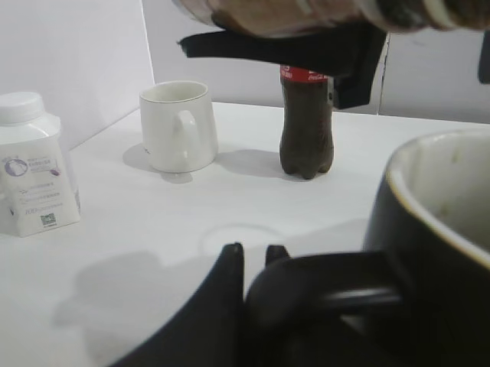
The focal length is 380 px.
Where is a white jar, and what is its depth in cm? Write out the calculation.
Pixel: (31, 172)
Edge pixels: (39, 95), (39, 232)
Size in the image = 232 − 95 = 137 px
Physical size ≈ 12.6 cm
Depth = focal length × physical size ÷ size in the image = 380 × 12.6 ÷ 137 = 34.9 cm
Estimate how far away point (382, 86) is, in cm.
58.7
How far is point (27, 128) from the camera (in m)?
0.319
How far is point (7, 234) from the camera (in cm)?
35.5
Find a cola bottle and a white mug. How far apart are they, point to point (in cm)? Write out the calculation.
Cola bottle: pixel (306, 123), depth ≈ 39.4 cm
White mug: pixel (178, 126), depth ≈ 41.2 cm
Difference in the image plane ≈ 13.8 cm
Depth difference = 41.2 − 39.4 = 1.8 cm
Distance = √(difference in the image plane² + depth difference²) = √(13.8² + 1.8²) = 13.9 cm
